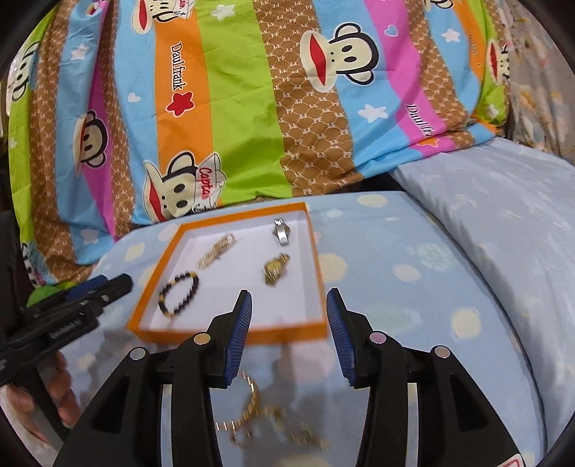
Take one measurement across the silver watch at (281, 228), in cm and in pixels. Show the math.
Actual span ≈ 3.7 cm
Edge pixels: (281, 245), (282, 219)
Apparent span = √((282 - 281)² + (245 - 219)²) = 26 px
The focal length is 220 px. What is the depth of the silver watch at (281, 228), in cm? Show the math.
Distance from the camera = focal length · actual span / apparent span = 220 · 3.7 / 26 = 31.3 cm
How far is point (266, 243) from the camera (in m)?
0.308
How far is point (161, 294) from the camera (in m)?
0.247
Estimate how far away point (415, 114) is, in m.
0.395
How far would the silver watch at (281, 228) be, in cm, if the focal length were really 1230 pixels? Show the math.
Distance from the camera = focal length · actual span / apparent span = 1230 · 3.7 / 26 = 175.0 cm
